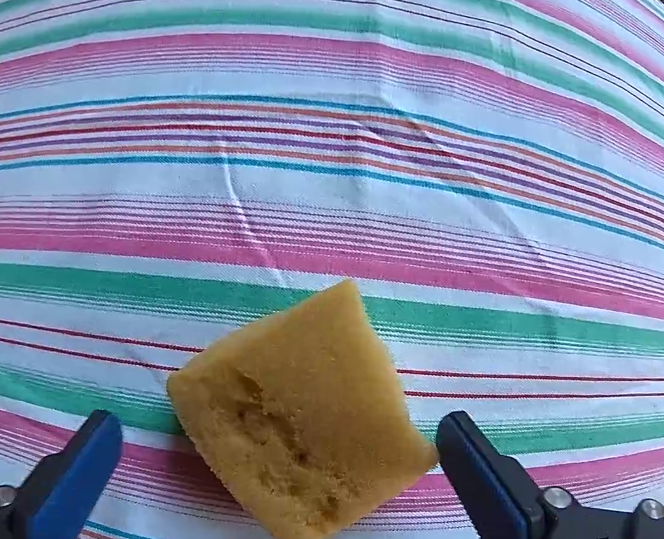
[request] Could you estimate how far the surface at 141,497 is from the camera?
[reply] 11.5 cm.
[request] Determine whether the sponge located at 299,421 is located at a distance greater than 20 cm from the camera. Answer yes or no.
[reply] No.
[request] How far does the striped sheet located at 280,46 lie from the point of view of this shot?
[reply] 15.3 cm.
[request] How far apart, point to point, are the sponge located at 299,421 and the striped sheet located at 280,46?
[reply] 15.0 cm.
